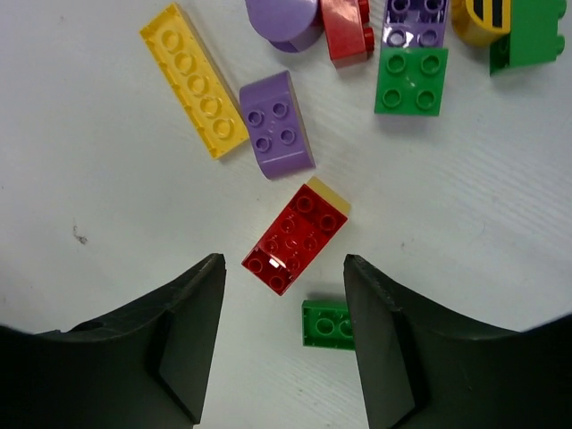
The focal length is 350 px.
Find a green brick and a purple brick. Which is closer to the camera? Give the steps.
Green brick: at (412, 71), depth ≈ 16.9 cm
Purple brick: at (269, 105), depth ≈ 20.6 cm
Comparison: 16.9 < 20.6
Answer: green brick
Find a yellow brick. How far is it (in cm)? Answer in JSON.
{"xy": [175, 45], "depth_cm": 21.8}
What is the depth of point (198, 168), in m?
0.25
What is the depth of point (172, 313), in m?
0.09
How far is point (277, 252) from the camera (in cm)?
20.5
